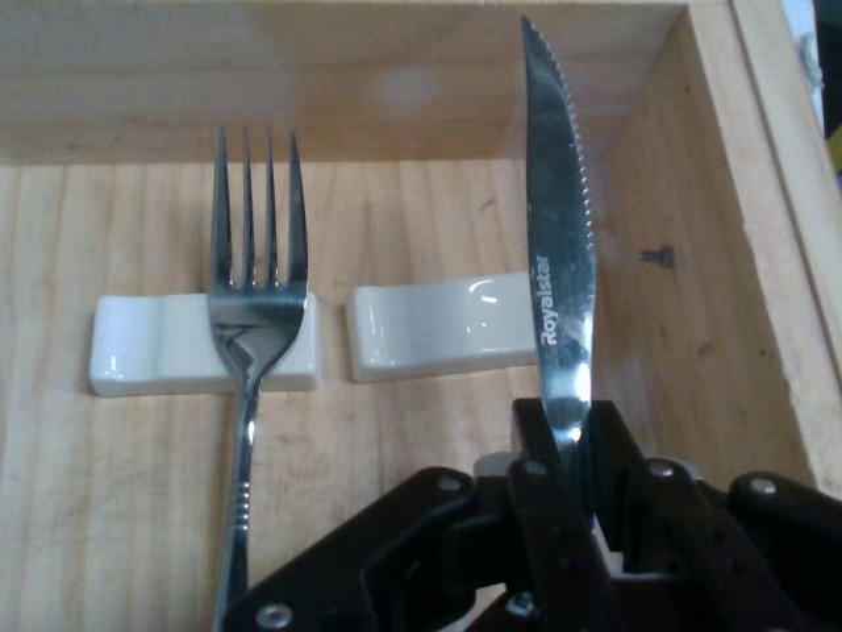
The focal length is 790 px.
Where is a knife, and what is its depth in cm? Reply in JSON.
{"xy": [559, 263], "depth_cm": 18.3}
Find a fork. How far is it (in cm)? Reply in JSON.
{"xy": [257, 304], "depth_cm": 26.6}
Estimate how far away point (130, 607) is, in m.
0.250
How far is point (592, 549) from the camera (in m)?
0.110
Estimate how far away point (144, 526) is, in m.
0.259
